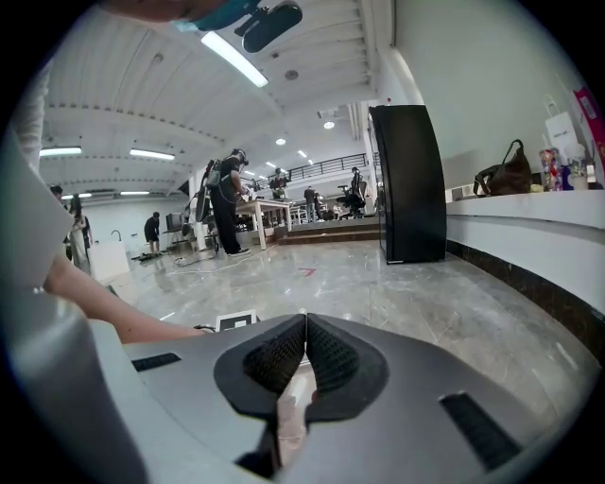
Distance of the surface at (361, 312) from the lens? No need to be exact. 0.45 m
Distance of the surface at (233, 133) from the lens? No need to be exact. 2.84 m
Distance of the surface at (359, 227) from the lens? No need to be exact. 2.14 m
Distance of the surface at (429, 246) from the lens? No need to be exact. 0.73 m
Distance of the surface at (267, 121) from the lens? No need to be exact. 2.60 m
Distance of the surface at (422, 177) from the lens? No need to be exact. 0.68 m
